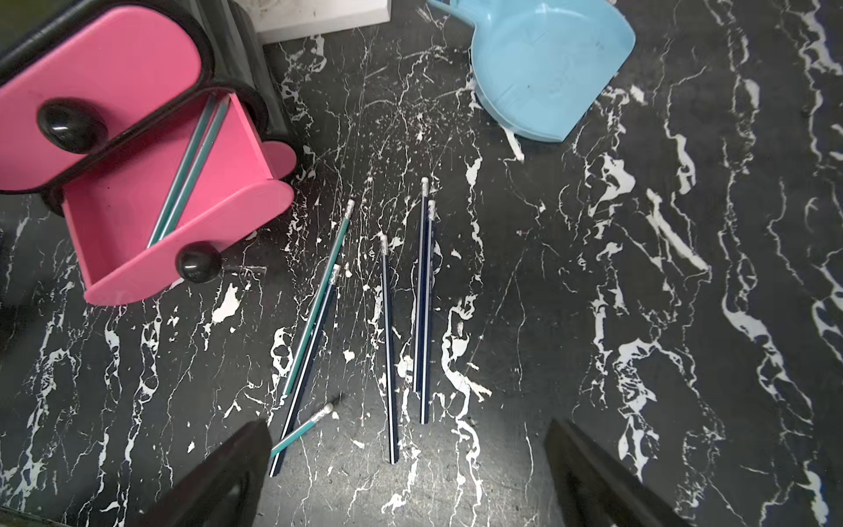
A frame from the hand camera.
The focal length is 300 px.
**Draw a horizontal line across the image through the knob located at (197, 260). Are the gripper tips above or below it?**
below

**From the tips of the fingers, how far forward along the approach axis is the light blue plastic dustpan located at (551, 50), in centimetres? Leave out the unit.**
29.2

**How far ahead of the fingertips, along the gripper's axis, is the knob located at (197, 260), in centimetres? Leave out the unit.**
13.9

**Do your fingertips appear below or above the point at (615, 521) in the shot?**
above

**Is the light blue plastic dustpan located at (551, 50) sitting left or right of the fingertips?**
right

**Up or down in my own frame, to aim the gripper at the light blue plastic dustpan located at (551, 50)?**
up

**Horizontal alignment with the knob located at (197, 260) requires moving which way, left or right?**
left

